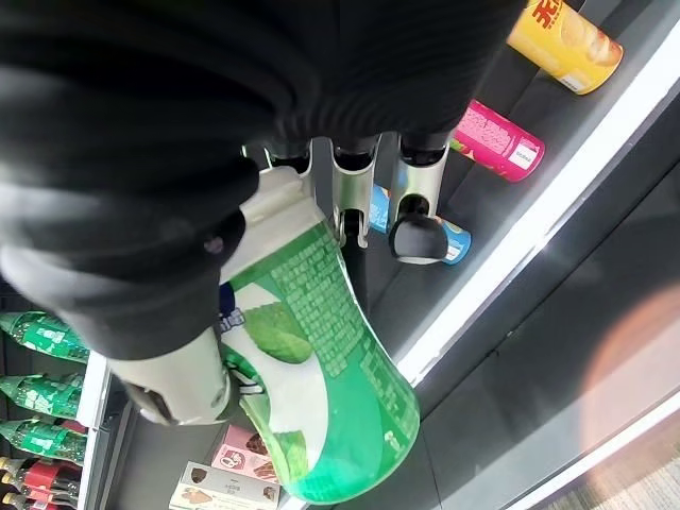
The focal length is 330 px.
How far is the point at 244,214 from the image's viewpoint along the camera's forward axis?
0.313ft

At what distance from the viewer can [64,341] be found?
609mm

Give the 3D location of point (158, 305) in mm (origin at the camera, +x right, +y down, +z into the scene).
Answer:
(-30, 6, 62)

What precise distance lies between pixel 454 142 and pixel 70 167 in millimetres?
493

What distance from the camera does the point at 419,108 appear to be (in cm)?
7.1

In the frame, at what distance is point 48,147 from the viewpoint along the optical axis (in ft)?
0.135

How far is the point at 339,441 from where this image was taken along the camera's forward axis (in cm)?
11.8

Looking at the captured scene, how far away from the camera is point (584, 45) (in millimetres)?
389

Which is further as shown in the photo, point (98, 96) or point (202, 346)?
point (202, 346)

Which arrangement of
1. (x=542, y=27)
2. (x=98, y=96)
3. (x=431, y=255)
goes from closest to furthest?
(x=98, y=96) → (x=431, y=255) → (x=542, y=27)

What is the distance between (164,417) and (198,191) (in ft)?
0.220

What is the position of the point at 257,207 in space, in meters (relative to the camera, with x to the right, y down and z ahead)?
(-0.019, -0.019, 0.098)

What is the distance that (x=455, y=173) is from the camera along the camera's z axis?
63.7 centimetres

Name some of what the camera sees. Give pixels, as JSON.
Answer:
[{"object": "green canister", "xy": [320, 372]}]

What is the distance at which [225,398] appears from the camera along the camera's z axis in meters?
0.104

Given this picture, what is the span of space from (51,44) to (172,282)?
36 mm

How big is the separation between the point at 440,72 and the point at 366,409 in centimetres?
10.3

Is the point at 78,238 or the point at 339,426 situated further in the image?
the point at 339,426
